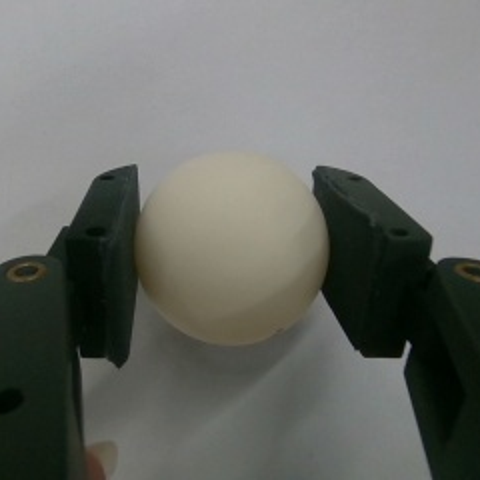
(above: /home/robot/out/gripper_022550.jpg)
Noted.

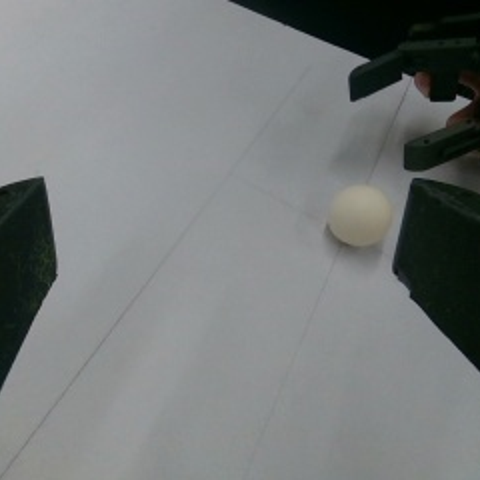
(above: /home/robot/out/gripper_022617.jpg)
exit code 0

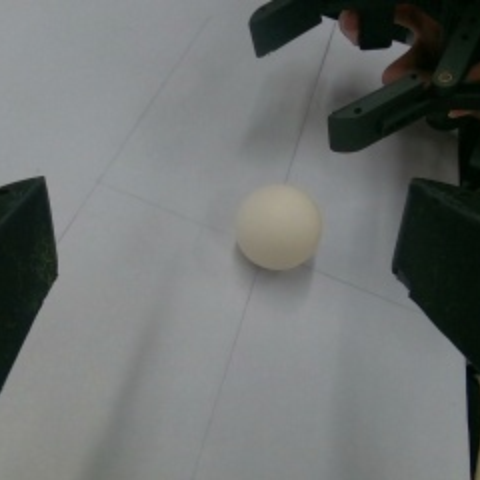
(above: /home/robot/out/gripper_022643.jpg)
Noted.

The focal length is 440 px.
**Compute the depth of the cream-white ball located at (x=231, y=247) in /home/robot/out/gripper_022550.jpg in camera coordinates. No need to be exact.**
approx. 7 cm

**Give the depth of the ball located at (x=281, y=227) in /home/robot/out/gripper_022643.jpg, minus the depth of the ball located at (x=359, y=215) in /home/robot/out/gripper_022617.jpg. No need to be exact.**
-8 cm

